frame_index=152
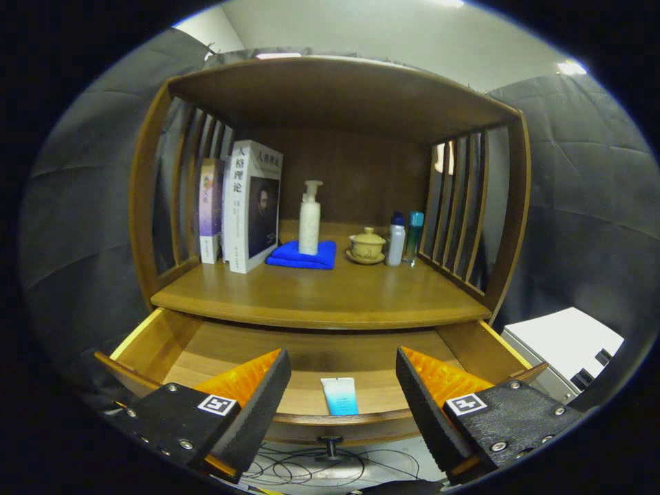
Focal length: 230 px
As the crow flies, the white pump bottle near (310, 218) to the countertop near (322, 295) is 22 cm.
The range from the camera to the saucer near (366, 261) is 49 cm.
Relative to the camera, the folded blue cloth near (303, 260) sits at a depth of 45 cm.
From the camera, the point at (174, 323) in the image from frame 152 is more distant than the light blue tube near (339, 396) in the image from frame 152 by 5 cm.
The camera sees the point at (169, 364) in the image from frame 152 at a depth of 23 cm.
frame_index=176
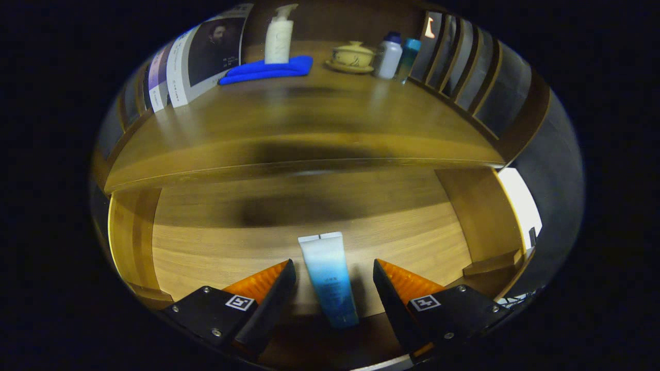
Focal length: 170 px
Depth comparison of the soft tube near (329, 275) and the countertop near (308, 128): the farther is the soft tube.
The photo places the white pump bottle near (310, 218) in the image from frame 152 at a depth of 48 cm.
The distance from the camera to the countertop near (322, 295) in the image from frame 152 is 33 cm.
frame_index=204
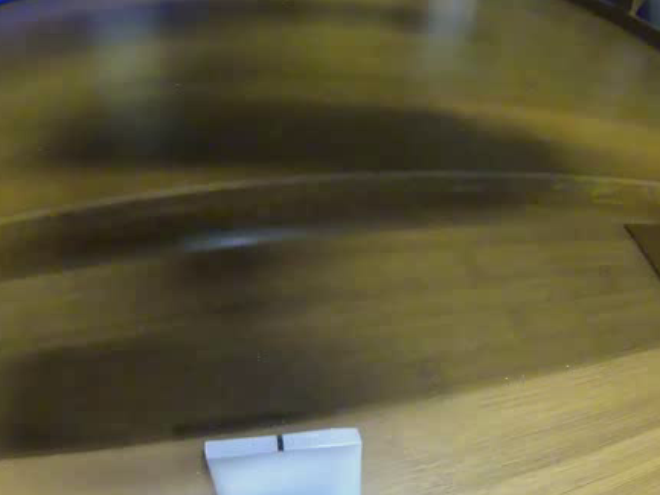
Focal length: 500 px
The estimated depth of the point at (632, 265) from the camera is 24 cm.
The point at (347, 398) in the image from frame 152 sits 22 cm from the camera.
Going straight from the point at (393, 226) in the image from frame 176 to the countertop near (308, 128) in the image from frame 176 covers 16 cm.
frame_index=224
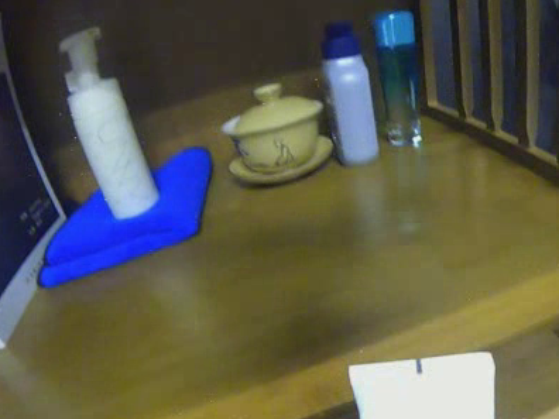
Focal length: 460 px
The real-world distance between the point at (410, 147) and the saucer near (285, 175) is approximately 12 cm.
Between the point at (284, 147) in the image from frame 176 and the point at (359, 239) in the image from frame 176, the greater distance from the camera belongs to the point at (359, 239) in the image from frame 176.
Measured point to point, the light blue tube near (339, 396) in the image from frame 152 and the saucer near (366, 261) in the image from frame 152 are 33 cm apart.
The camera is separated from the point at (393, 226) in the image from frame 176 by 19 cm.
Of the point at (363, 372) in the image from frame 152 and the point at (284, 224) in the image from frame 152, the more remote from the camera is the point at (284, 224) in the image from frame 152.
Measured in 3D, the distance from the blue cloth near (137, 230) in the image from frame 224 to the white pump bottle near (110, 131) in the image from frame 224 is 10 cm.
